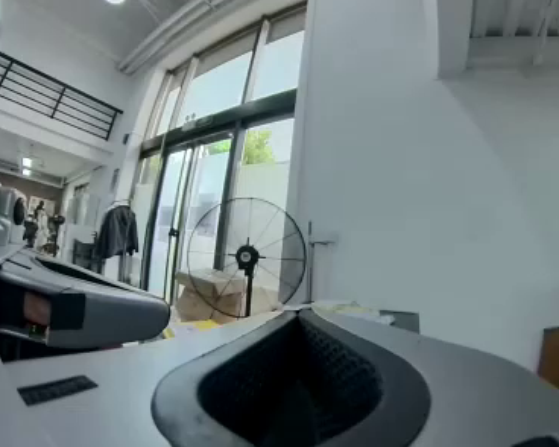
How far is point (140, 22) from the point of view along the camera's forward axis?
9.776ft

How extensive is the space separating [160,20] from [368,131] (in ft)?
13.438

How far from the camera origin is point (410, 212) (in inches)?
49.98

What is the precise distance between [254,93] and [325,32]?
1.066 metres

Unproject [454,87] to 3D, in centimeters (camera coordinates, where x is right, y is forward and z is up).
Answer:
(120.2, 115.1, 91.9)

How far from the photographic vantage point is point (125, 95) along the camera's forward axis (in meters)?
3.889

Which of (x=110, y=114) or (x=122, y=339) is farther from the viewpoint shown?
(x=110, y=114)

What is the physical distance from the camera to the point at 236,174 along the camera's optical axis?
7.785 feet

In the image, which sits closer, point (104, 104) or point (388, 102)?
point (388, 102)

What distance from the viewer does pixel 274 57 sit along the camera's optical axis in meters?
2.403

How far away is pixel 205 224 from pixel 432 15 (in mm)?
2651

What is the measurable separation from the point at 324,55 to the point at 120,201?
3.501 metres

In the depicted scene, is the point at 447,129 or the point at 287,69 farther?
the point at 287,69

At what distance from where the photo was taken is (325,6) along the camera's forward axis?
176.2cm

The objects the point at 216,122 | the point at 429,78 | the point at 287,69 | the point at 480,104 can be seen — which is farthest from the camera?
the point at 216,122

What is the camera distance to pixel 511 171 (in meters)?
0.967

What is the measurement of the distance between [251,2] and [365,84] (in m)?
2.468

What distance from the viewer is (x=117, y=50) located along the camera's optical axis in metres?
3.327

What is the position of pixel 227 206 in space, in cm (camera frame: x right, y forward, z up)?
(-54.2, 236.5, 17.4)

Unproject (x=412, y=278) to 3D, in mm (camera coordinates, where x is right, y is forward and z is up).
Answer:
(776, 1230, -346)

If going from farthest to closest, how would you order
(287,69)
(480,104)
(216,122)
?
(216,122)
(287,69)
(480,104)

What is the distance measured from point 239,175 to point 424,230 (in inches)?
71.21

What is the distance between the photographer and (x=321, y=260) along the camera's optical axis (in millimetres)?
1525
